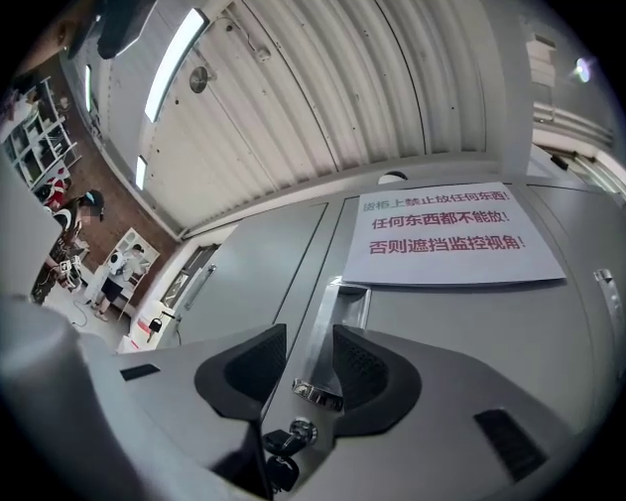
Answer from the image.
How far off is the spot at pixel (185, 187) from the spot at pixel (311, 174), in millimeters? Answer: Around 2303 mm.
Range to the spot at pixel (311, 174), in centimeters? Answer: I'd estimate 133.0 cm.
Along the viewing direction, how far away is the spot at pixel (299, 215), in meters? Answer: It's roughly 0.264 m from the lens.
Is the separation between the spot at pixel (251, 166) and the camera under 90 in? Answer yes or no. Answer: Yes
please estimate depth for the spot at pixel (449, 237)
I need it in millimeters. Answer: Approximately 109 mm.
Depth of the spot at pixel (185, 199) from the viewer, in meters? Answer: I'd estimate 2.285 m.
